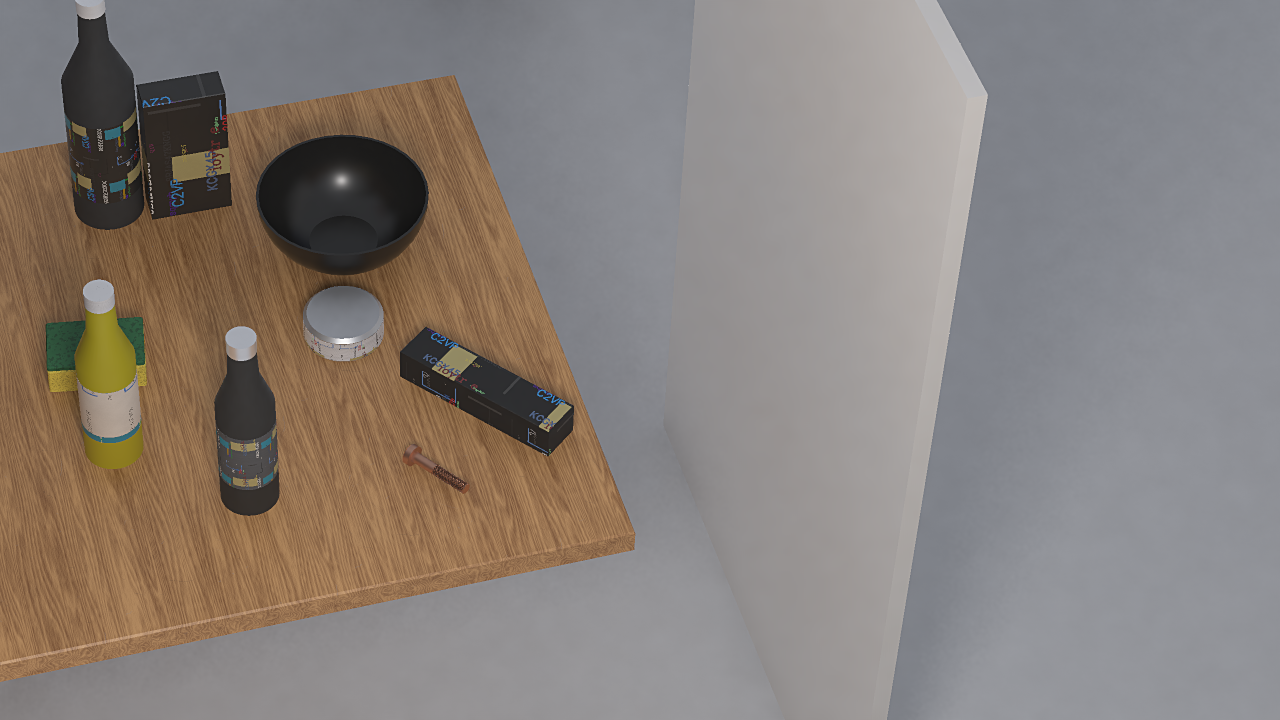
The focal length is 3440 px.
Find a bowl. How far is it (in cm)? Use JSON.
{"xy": [342, 203], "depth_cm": 377.1}
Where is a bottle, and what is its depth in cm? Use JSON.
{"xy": [107, 383], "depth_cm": 341.3}
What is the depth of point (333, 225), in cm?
375.3
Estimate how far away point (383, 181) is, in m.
3.764
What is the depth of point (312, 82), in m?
4.937
